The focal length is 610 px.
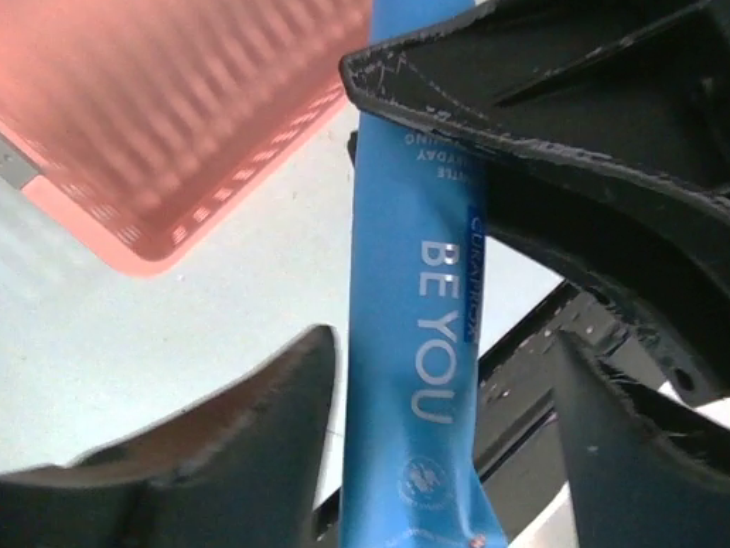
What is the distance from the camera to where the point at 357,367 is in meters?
0.138

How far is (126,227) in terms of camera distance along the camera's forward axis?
0.326 metres

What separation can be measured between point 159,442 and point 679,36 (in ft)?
0.420

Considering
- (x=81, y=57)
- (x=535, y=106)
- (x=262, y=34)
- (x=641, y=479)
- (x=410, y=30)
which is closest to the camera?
(x=641, y=479)

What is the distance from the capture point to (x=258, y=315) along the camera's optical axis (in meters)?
0.390

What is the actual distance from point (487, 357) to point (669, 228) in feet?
1.072

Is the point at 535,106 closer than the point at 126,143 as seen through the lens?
Yes

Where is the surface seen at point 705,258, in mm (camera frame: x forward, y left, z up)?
(119, -71, 3)

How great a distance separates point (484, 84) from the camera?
0.439 feet

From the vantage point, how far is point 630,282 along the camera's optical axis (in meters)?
0.151

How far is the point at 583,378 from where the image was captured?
0.333 feet

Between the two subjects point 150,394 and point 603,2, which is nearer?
point 603,2

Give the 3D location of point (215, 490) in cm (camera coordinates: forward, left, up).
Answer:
(6.8, 1.6, -2.3)

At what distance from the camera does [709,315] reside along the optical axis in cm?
14.7

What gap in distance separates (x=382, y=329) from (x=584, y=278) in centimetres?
6.1

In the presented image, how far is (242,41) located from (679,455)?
1.166 ft

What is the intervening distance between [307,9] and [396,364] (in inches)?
11.93

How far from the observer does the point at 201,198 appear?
0.365 metres

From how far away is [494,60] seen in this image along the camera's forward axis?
5.35 inches

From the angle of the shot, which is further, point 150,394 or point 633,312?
point 150,394

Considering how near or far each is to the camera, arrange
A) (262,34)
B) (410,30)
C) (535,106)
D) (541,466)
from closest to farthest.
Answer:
(535,106), (410,30), (262,34), (541,466)

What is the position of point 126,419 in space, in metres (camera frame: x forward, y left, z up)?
(0.377, 0.137, -0.085)

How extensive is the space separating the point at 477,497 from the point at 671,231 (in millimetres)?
73
